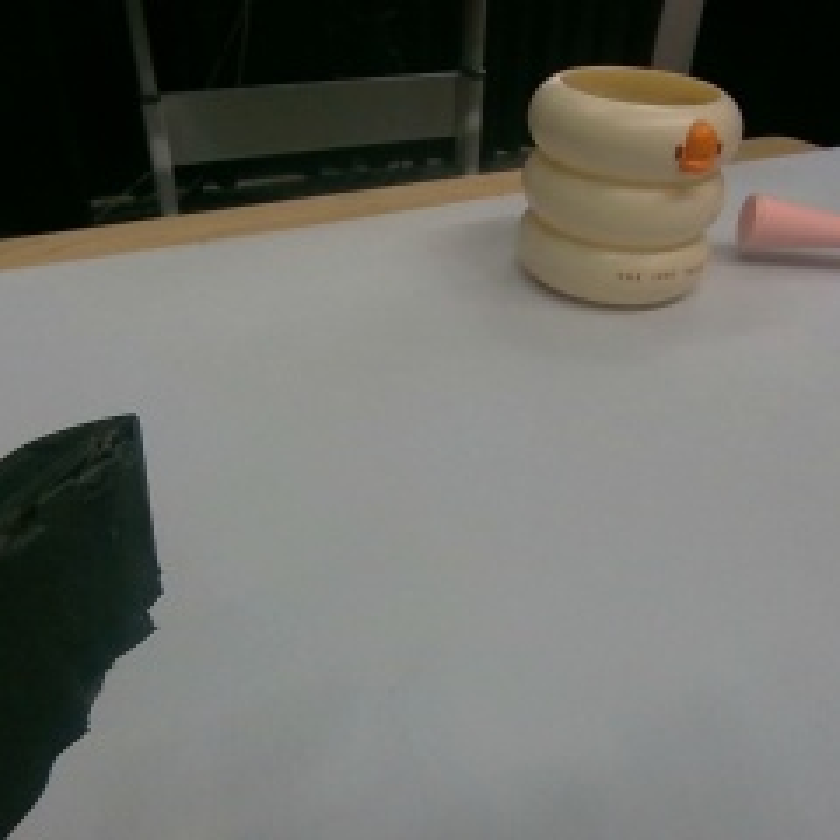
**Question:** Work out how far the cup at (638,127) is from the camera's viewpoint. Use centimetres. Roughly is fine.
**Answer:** Approx. 34 cm

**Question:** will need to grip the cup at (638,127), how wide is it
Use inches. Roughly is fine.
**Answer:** Approx. 4 in

